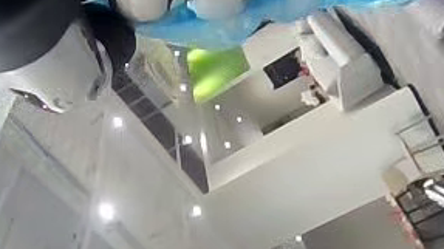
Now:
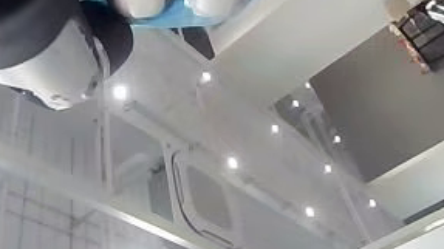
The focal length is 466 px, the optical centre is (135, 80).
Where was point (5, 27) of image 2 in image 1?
on the gripper
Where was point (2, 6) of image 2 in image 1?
on the gripper
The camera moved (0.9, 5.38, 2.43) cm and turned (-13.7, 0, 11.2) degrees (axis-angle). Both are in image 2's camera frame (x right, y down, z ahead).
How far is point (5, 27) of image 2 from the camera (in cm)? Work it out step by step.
In image 1: it moves with the camera, so can't triangulate
Estimated depth ≈ 7.4 cm
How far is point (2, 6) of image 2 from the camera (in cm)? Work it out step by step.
In image 1: it moves with the camera, so can't triangulate
Estimated depth ≈ 6.9 cm
